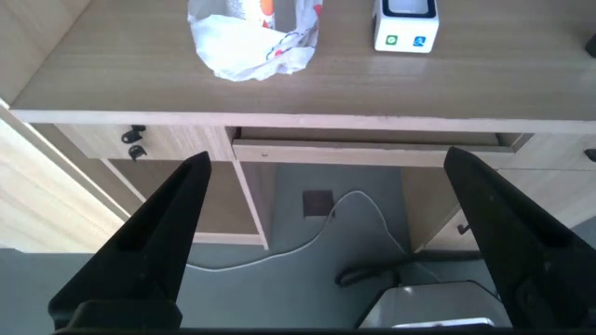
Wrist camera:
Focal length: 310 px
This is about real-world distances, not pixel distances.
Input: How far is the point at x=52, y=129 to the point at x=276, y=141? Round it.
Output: Around 40 cm, point to point.
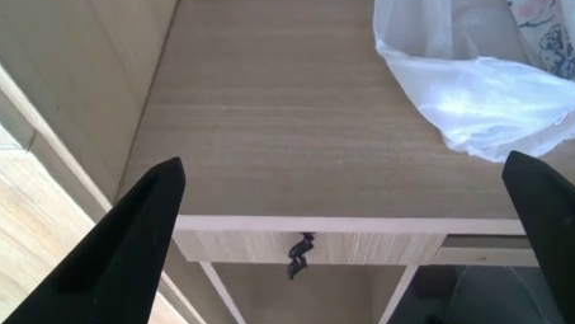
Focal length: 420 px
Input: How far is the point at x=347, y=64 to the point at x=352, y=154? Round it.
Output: Around 13 cm, point to point.
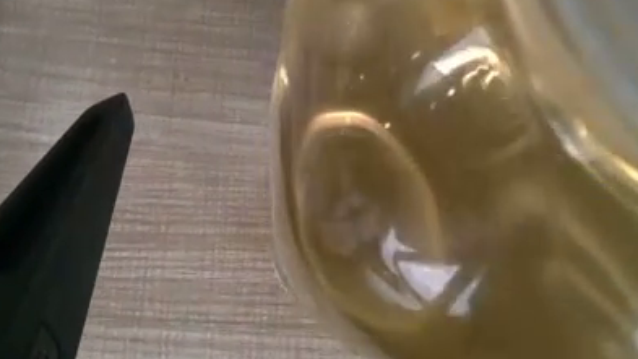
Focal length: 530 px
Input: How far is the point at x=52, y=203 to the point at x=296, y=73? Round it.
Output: Around 11 cm, point to point.
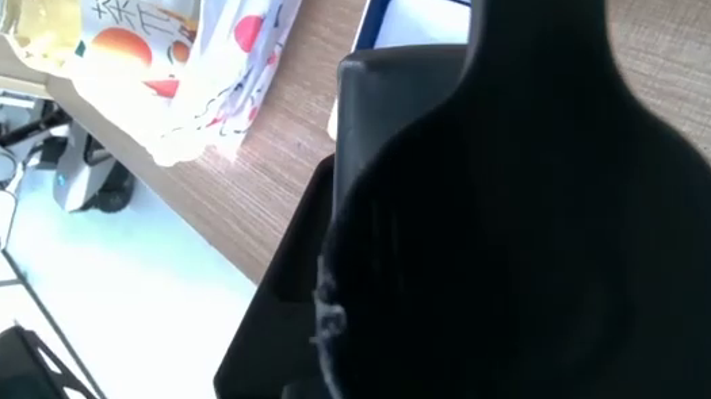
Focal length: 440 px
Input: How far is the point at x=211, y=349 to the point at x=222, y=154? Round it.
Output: Around 132 cm, point to point.
